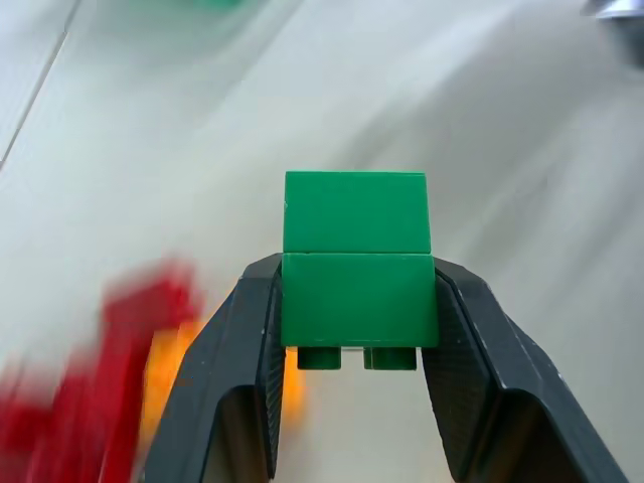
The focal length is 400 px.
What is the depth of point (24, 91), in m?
0.324
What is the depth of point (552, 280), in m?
0.175
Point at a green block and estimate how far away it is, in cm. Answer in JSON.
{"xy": [367, 211], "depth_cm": 8.7}
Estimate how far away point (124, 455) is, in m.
0.147
